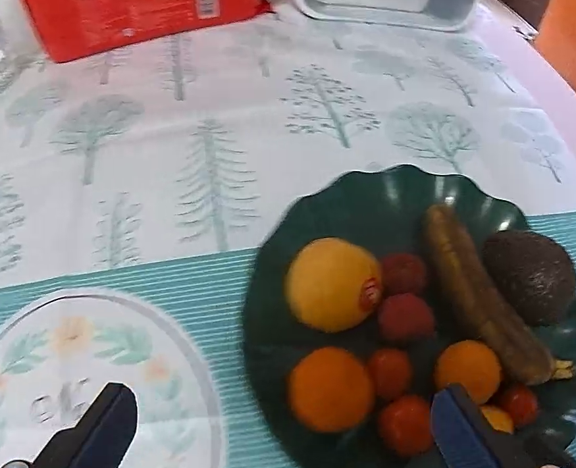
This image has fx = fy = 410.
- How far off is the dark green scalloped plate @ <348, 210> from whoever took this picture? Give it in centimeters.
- roughly 28.4 centimeters
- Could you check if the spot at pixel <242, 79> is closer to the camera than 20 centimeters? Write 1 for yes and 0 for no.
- 0
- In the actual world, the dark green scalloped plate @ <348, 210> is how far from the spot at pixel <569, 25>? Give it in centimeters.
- roughly 213.3 centimeters
